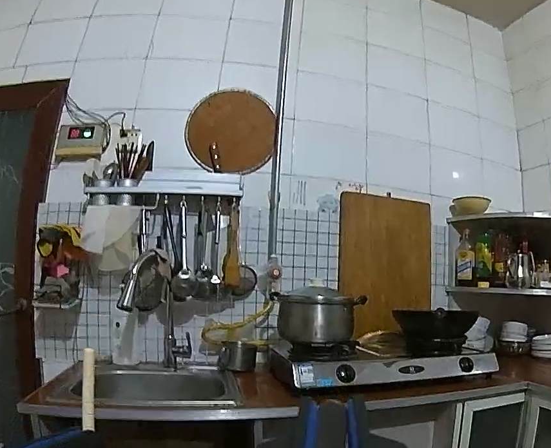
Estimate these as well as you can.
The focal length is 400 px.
The distance from the camera to point (20, 172) is one hundred forty centimetres.
The z-distance from the camera to point (57, 84) is one hundred forty-seven centimetres.
Looking through the camera, point (198, 344) is about one hundred thirty-seven centimetres away.
Between point (34, 75) and point (147, 60), the distance is fifty-four centimetres.
In camera coordinates, point (147, 60) has a depth of one hundred fifty-six centimetres.
The vector from point (20, 172) to point (74, 198) has a length of thirty centimetres.
